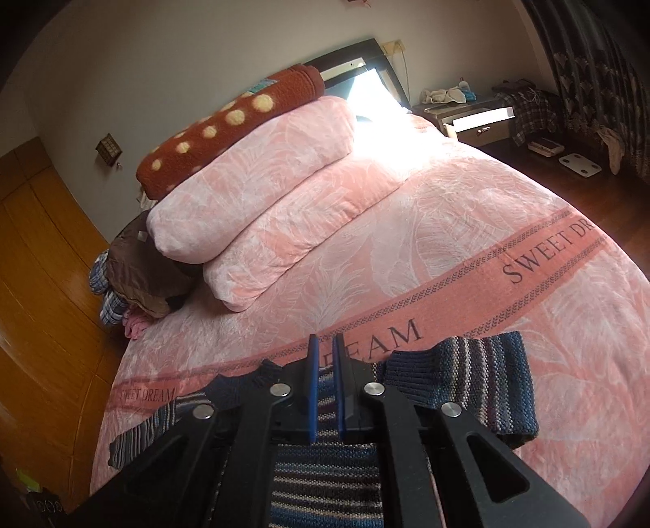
I need the actual distance from the spot at pixel (x=252, y=183) to the sweater at pixel (x=325, y=467), not the on-screen one. Give it in centimetres.
52.9 centimeters.
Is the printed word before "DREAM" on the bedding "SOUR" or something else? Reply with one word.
Sweet
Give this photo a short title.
Gripper over clothing on a bed
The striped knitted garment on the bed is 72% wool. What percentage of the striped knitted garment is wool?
The striped knitted garment is 72% wool.
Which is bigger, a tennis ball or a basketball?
A basketball is bigger than a tennis ball.
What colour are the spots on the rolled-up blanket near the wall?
The spots are cream.
distance from camera to the spot at pixel (x=252, y=183)? Give it in centimetres.
49.4 centimeters.
